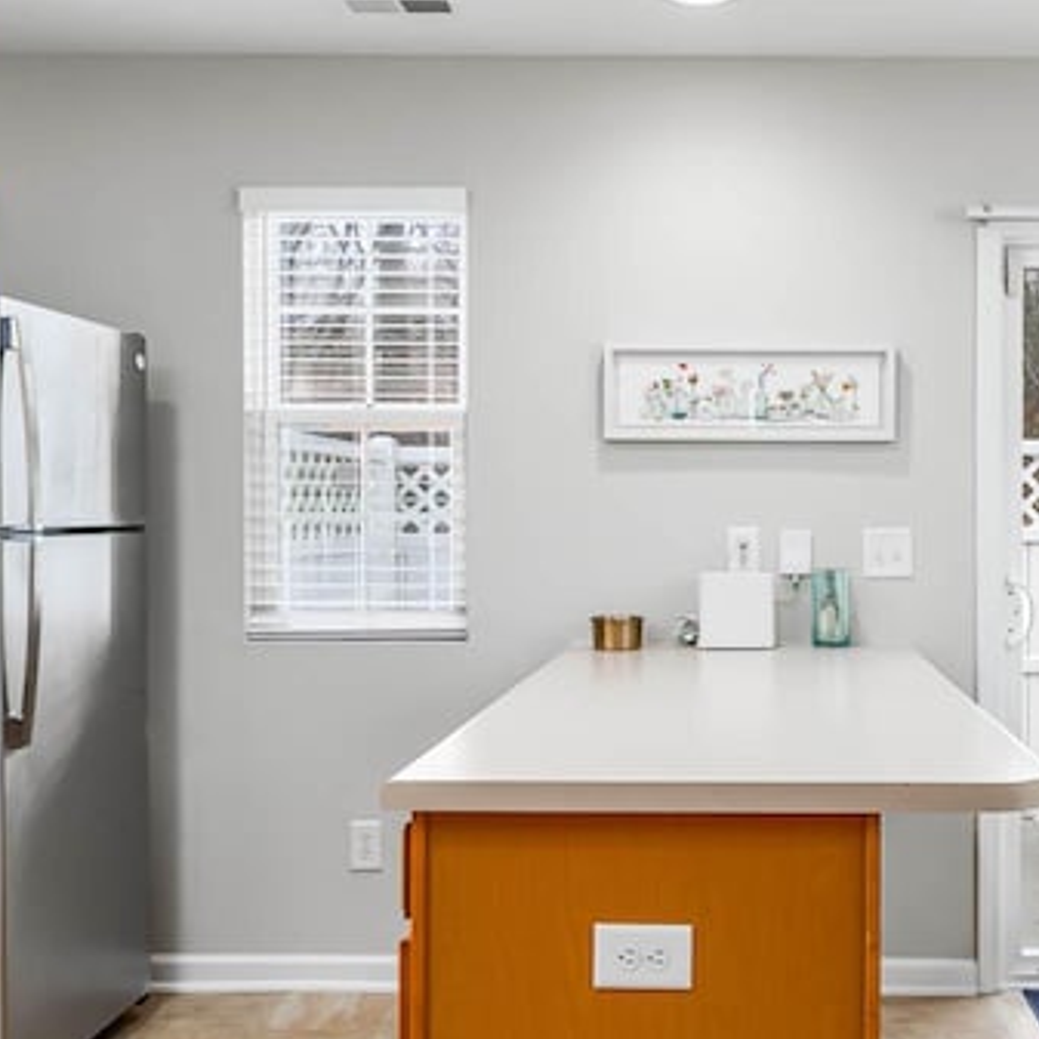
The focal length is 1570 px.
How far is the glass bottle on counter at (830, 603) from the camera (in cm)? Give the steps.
Endpoints: (829, 568), (832, 647)
True span ≈ 20.0 cm
Apparent span = sqrt((832 - 829)^2 + (647 - 568)^2) = 79 px
Distance = focal length * true span / apparent span = 1570 * 20.0 / 79 = 397.5 cm
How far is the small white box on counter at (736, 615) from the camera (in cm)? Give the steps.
Endpoints: (696, 614), (776, 614)
True span ≈ 19.8 cm
Apparent span = 776 - 696 = 80 px
Distance = focal length * true span / apparent span = 1570 * 19.8 / 80 = 388.6 cm
